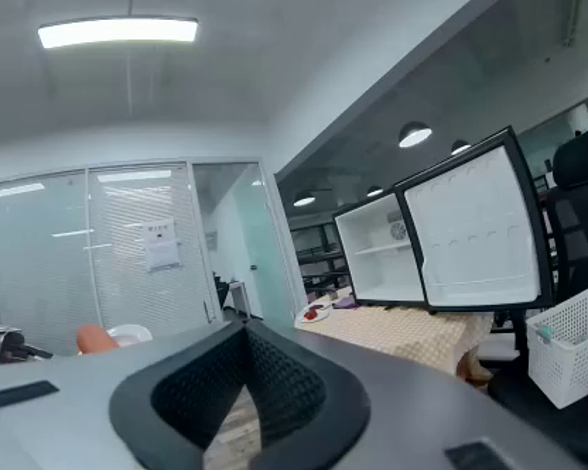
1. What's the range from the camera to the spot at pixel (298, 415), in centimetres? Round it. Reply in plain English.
The camera is separated from the spot at pixel (298, 415) by 7 cm.
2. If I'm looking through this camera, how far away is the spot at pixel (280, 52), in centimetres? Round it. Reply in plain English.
From the viewpoint of this photo, the spot at pixel (280, 52) is 196 cm away.
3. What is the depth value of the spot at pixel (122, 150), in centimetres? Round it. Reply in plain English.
Relative to the camera, the spot at pixel (122, 150) sits at a depth of 159 cm.
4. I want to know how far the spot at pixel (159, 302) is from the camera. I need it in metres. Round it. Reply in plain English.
Measured from the camera, the spot at pixel (159, 302) is 1.59 m away.
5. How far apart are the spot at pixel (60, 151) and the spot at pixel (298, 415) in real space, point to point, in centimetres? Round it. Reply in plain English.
Measured point to point, the spot at pixel (60, 151) and the spot at pixel (298, 415) are 266 cm apart.
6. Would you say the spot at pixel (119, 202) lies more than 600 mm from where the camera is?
Yes.
